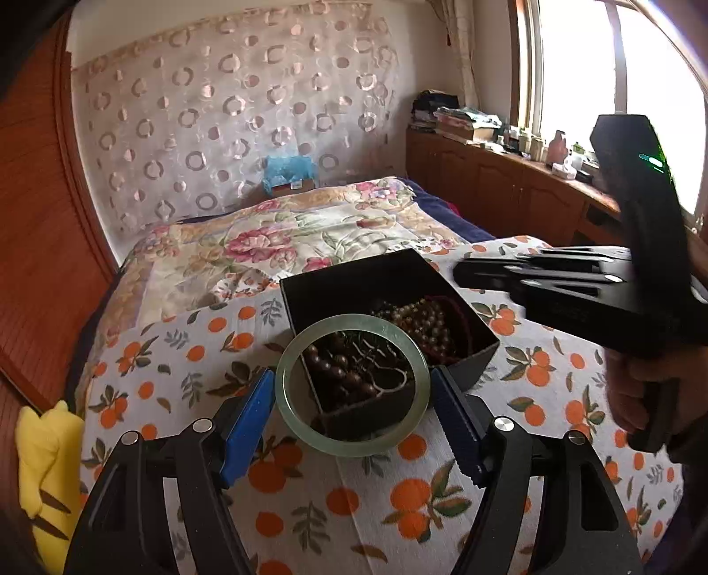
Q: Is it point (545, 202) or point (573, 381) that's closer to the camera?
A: point (573, 381)
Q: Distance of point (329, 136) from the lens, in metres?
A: 1.71
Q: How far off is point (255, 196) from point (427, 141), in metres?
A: 1.33
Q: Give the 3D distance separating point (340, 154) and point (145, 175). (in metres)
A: 1.44
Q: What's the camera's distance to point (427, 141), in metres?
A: 1.71
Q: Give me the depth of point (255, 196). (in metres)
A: 1.79
